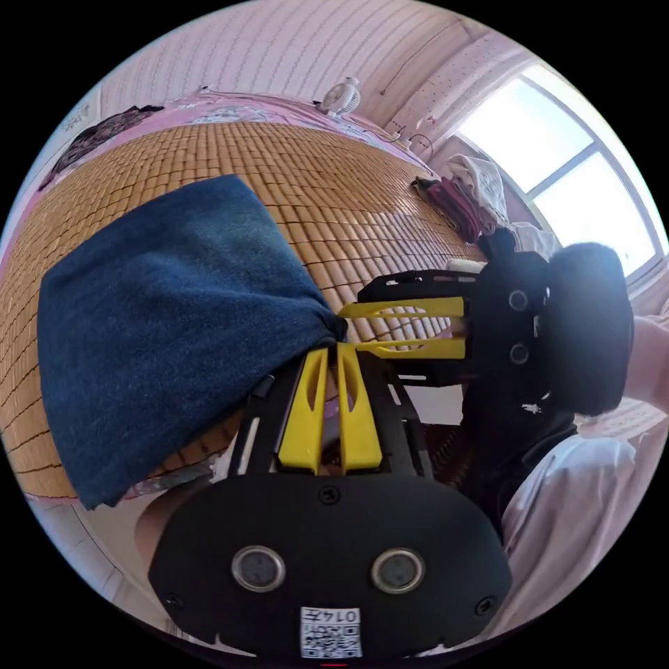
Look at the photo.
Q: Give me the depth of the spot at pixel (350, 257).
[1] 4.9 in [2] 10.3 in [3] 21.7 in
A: 2
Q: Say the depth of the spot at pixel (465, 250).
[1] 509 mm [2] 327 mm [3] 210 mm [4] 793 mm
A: 1
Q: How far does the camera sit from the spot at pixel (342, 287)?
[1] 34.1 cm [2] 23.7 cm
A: 2
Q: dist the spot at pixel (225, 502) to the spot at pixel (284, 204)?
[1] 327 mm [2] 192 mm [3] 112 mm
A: 1
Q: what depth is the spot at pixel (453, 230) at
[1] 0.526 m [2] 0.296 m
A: 1
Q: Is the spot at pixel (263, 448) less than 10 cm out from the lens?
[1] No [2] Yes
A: 2
